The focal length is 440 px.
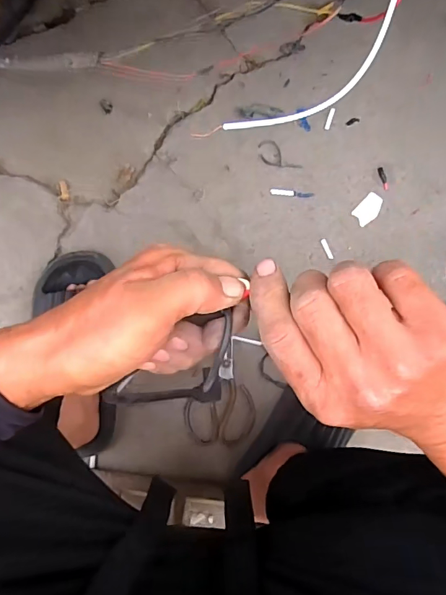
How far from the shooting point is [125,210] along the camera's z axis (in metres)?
0.694

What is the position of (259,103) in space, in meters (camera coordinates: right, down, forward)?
(0.061, -0.318, 0.714)

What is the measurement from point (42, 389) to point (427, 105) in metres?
0.818

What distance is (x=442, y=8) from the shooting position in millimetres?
751

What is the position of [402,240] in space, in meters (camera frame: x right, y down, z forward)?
(0.305, -0.097, 0.739)

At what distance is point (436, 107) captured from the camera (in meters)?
0.781

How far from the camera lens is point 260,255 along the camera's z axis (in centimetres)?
71.3

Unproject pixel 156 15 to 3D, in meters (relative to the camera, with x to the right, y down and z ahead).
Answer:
(-0.105, -0.444, 0.687)

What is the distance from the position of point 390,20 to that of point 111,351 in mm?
363

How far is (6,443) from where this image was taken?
32.5 centimetres

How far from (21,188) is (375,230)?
22.40 inches

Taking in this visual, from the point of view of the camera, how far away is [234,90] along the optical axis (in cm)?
71.1

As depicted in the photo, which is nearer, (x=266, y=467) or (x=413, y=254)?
(x=266, y=467)

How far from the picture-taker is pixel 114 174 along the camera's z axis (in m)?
0.709

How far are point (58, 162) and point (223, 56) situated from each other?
32.3 cm

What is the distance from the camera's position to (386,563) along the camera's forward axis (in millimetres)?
388

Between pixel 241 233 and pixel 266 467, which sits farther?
pixel 241 233

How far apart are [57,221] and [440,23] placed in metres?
0.742

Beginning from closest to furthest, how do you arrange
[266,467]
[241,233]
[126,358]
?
[126,358]
[266,467]
[241,233]

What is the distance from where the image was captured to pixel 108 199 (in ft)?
2.306

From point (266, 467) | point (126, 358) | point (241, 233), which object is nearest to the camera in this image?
point (126, 358)

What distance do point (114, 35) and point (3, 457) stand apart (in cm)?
64.5

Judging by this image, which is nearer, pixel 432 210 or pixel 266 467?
pixel 266 467
